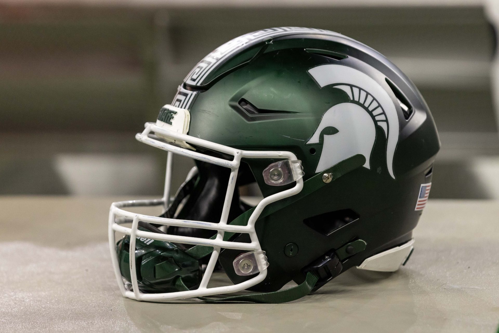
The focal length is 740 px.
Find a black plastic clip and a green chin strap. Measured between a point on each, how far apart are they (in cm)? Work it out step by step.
Black plastic clip: at (325, 268), depth ≈ 74.6 cm
Green chin strap: at (186, 262), depth ≈ 74.7 cm
Difference in the image plane ≈ 14.0 cm
Depth difference = 74.7 − 74.6 = 0.1 cm
Total distance = √(difference in the image plane² + depth difference²) = √(14.0² + 0.1²) = 14.0 cm
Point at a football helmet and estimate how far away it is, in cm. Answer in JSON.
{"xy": [298, 164], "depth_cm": 72.4}
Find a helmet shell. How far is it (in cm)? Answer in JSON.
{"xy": [294, 129], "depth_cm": 72.6}
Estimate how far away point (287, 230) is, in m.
0.74
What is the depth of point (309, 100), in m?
0.73
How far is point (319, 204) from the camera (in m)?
0.74
